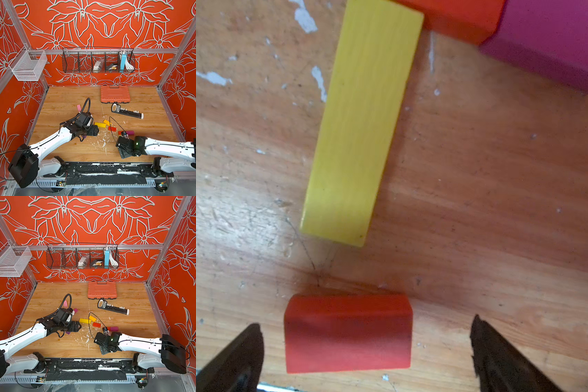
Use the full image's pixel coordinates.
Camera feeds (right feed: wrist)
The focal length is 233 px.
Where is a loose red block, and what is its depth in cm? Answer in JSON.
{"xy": [348, 333], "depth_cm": 11.0}
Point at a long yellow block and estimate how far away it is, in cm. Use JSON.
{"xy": [358, 126], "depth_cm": 9.2}
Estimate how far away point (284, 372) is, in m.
0.129
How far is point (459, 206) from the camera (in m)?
0.117
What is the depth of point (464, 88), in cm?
10.6
